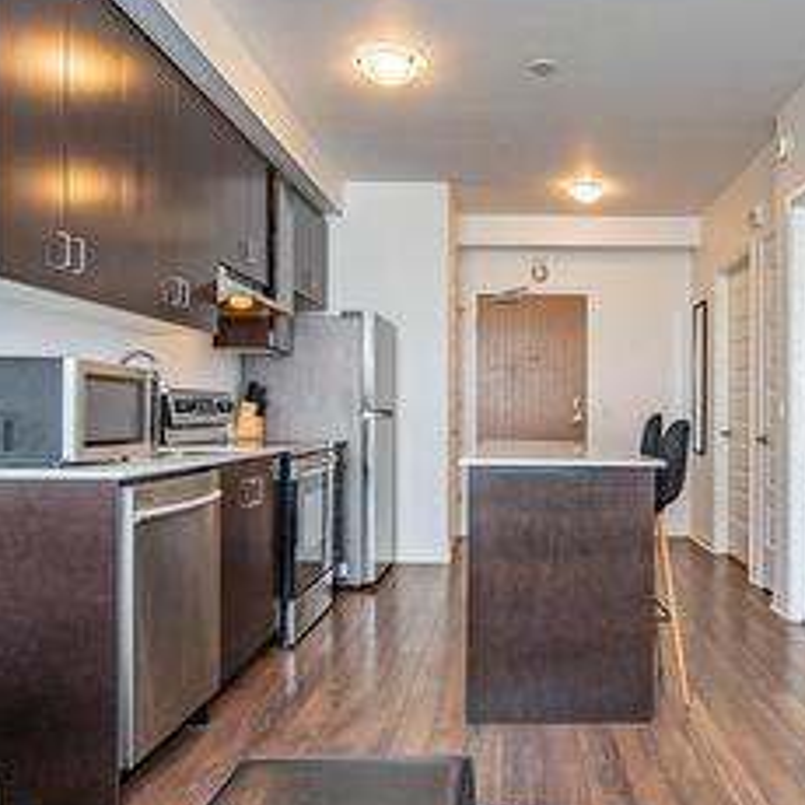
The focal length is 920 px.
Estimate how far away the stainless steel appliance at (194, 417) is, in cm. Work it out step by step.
Endpoints: (161, 409), (236, 409)
Actual span ≈ 34.7 cm
Span in pixels = 236 − 161 = 75 px
Depth = focal length × actual span ÷ span in pixels = 920 × 34.7 ÷ 75 = 425.7 cm
